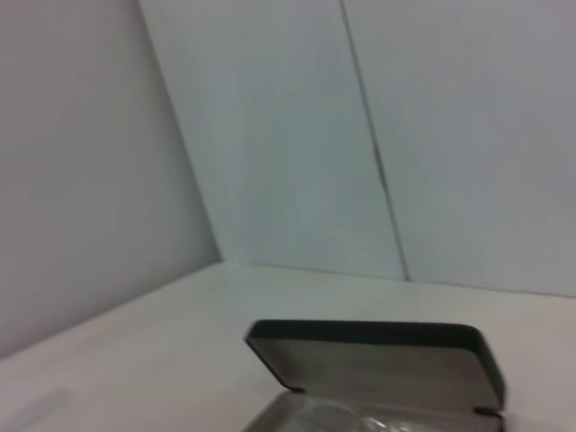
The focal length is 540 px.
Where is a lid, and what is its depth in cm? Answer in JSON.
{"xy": [410, 364], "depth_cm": 31.9}
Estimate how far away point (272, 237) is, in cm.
76.6
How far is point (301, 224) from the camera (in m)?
0.706
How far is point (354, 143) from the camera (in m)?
0.583
